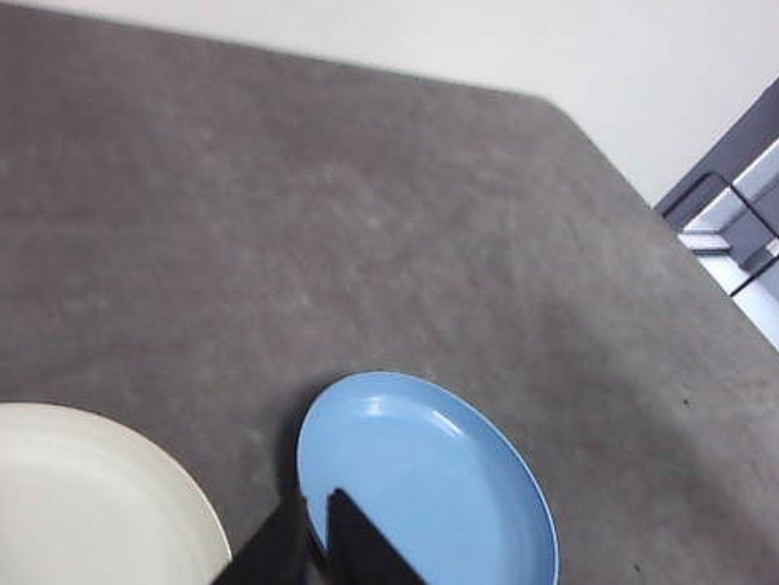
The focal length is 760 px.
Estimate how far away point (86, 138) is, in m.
0.62
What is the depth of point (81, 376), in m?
0.47
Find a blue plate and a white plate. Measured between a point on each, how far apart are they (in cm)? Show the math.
Blue plate: pixel (438, 480), depth ≈ 54.3 cm
White plate: pixel (10, 547), depth ≈ 38.6 cm
Gap in the image plane ≈ 24.0 cm
Depth gap = 54.3 − 38.6 = 15.7 cm
Distance = √(gap in the image plane² + depth gap²) = √(24.0² + 15.7²) = 28.7 cm
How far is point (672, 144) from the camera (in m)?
1.50
